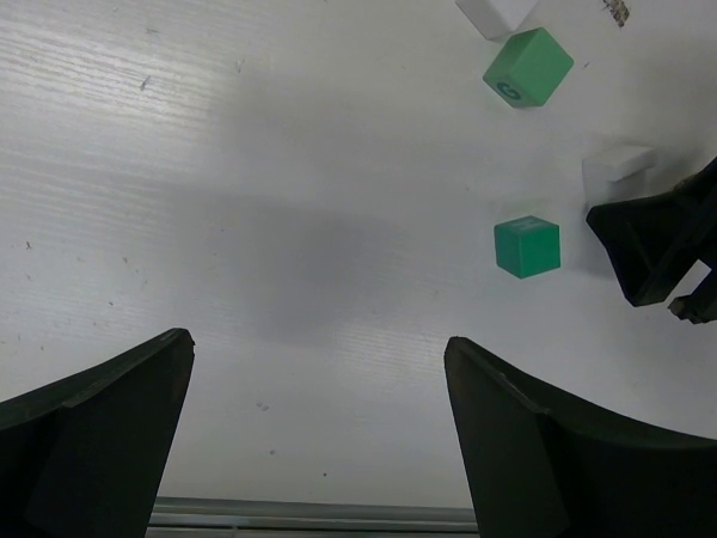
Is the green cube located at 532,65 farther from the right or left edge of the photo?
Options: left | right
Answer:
left
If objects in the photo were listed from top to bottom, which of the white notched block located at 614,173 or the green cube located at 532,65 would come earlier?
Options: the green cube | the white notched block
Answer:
the green cube
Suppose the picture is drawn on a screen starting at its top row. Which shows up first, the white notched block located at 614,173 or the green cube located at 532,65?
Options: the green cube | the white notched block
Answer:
the green cube
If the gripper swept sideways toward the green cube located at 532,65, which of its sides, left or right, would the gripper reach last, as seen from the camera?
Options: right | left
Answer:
right
